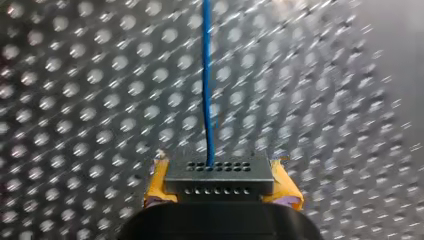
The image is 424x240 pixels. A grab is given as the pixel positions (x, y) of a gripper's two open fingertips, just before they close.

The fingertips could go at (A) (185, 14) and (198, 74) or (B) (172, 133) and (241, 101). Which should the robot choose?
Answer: B

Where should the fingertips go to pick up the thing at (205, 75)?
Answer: [[180, 99], [234, 103]]

